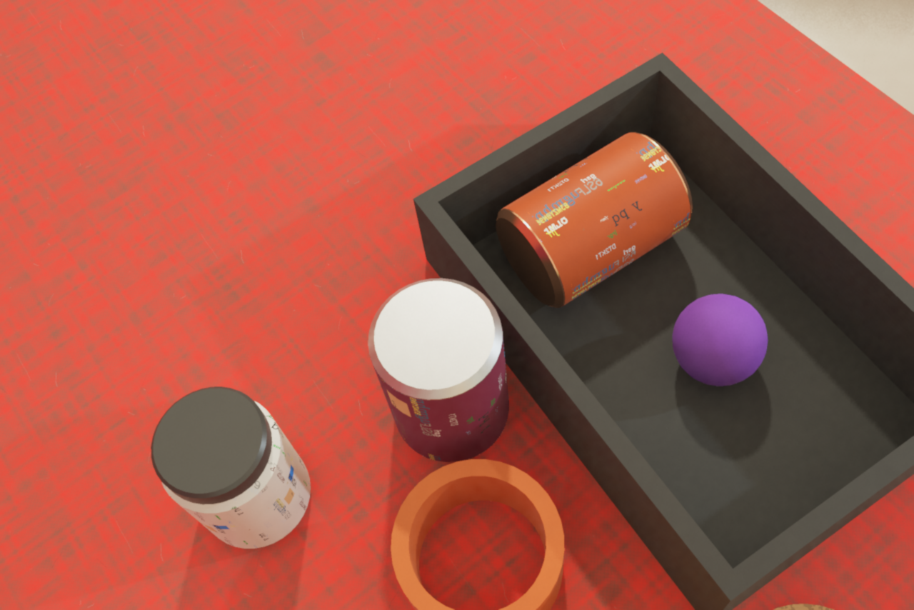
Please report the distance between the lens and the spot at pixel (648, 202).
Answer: 59.9 cm
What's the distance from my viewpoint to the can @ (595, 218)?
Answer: 59.1 cm
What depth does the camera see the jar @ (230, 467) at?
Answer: 50.3 cm
